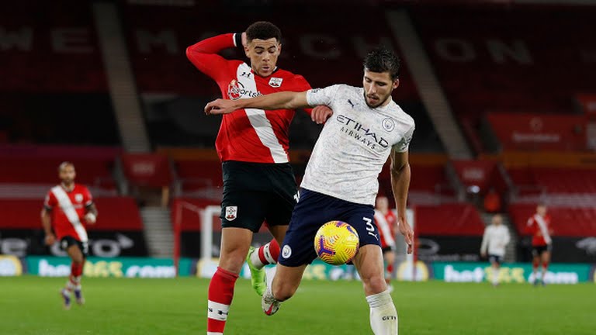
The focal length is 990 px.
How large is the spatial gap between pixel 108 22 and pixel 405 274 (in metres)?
16.4

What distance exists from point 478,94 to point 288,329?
28135 millimetres

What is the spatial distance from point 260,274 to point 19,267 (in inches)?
772

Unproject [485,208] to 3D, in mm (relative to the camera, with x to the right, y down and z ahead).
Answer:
(6354, 1408, 33625)

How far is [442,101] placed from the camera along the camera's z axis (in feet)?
123

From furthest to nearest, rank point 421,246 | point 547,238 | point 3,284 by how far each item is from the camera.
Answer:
point 421,246
point 547,238
point 3,284

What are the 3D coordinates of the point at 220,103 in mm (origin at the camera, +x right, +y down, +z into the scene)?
(-532, -441, 6836)

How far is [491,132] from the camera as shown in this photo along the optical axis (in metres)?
35.4

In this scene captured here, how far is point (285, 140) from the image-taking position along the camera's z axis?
7867mm

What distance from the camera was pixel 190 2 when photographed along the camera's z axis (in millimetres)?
37844

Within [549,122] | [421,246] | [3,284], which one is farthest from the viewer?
[549,122]

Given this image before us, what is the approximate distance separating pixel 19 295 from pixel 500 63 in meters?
26.7

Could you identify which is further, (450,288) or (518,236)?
(518,236)

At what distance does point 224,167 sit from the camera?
25.5 ft

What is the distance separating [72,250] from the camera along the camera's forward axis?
14.2 m

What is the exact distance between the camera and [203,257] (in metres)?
27.5

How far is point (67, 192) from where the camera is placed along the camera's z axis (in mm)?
14617

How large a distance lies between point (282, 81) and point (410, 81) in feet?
99.3

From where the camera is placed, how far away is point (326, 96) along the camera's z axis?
7117 mm

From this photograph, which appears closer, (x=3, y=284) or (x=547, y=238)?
(x=3, y=284)

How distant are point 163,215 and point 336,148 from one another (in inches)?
977

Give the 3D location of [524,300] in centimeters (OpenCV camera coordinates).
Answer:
(416, 244, 1817)

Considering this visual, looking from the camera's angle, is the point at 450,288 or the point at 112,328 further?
the point at 450,288
